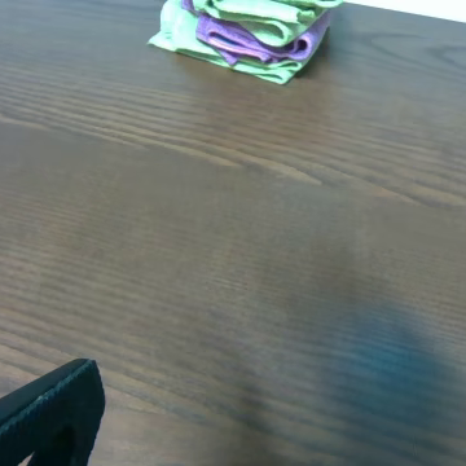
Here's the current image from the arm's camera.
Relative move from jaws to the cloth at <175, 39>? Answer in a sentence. Seen from the gripper's frame, the fingertips reach the cloth at <175, 39> by moving 5 inches to the left, 2 inches up and 15 inches forward.
